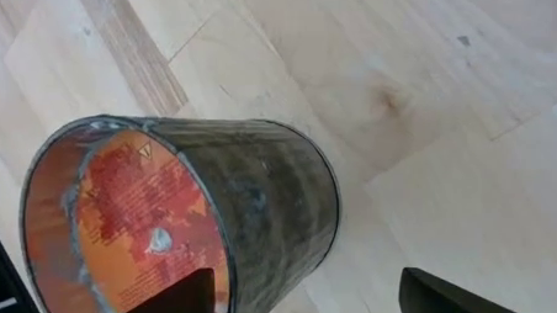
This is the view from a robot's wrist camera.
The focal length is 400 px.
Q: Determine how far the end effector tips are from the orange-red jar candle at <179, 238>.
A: About 3.9 cm.
